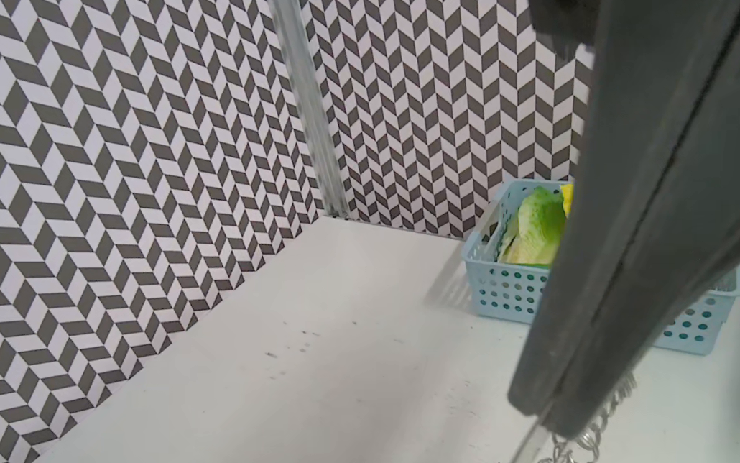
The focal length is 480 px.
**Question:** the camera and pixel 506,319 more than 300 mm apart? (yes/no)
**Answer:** Yes

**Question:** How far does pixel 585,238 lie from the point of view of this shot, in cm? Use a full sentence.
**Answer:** Pixel 585,238 lies at roughly 8.1 cm from the camera.

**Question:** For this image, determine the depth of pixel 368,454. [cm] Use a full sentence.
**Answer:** Looking through the camera, pixel 368,454 is about 45.4 cm away.

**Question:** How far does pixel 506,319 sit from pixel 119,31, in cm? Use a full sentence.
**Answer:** The distance separating pixel 119,31 and pixel 506,319 is roughly 52.6 cm.

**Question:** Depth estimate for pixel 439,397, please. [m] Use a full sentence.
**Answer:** The camera is separated from pixel 439,397 by 0.497 m.

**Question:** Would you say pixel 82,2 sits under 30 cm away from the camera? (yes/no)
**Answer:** No

